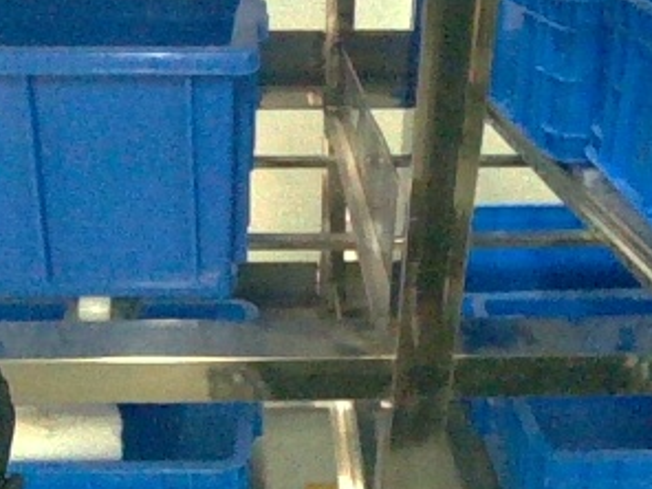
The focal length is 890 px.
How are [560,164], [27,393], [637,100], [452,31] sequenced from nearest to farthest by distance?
[452,31], [27,393], [637,100], [560,164]

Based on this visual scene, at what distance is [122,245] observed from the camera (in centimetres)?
58.3

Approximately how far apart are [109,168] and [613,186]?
0.469 meters

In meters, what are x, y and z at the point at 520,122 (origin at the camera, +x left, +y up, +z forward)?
(-0.216, 0.136, 0.986)

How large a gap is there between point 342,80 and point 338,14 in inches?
3.76

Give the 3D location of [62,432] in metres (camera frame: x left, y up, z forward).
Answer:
(0.246, -0.176, 0.844)

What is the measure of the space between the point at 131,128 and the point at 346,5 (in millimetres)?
680

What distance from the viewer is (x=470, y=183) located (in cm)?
48.9

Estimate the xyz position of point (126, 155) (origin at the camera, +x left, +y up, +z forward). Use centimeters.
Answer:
(12.5, 5.6, 55.4)

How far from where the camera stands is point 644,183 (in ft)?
2.383

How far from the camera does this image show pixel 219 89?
534 millimetres

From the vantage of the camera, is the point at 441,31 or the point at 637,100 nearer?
the point at 441,31

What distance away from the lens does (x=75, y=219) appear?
0.575 m

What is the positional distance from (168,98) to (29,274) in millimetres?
160

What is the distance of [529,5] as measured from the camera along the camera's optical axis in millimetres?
938

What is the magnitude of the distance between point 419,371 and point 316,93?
71.3cm

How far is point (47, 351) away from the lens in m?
0.572

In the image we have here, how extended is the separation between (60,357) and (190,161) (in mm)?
149

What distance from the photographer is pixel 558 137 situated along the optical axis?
86.5 cm

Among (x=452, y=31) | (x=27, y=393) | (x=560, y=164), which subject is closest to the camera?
(x=452, y=31)

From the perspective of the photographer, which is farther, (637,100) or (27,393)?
(637,100)

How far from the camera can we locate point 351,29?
3.900ft

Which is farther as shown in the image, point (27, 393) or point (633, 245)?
point (633, 245)
